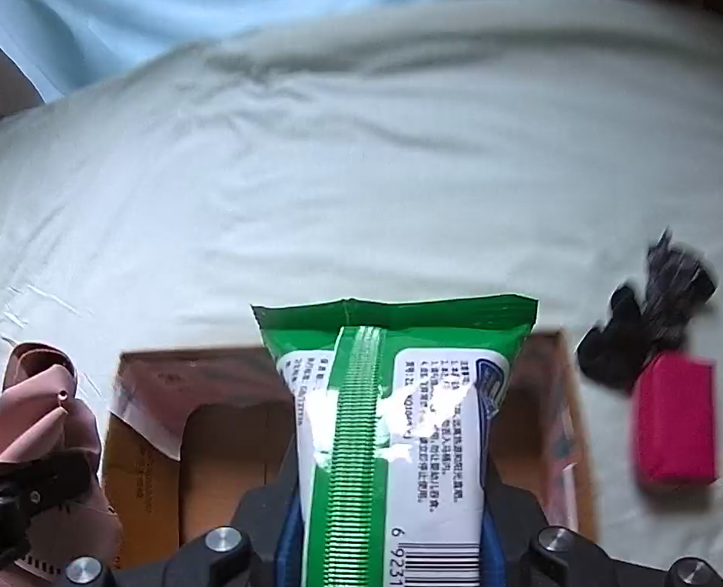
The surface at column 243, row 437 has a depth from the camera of 14.2 inches.
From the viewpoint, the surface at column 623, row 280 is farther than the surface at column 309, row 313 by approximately 9.5 inches.
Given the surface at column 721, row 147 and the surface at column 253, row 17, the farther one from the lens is the surface at column 253, row 17.
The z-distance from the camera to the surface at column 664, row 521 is 10.6 inches.
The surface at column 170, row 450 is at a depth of 13.5 inches.
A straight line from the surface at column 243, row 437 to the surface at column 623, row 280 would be 13.7 inches long.
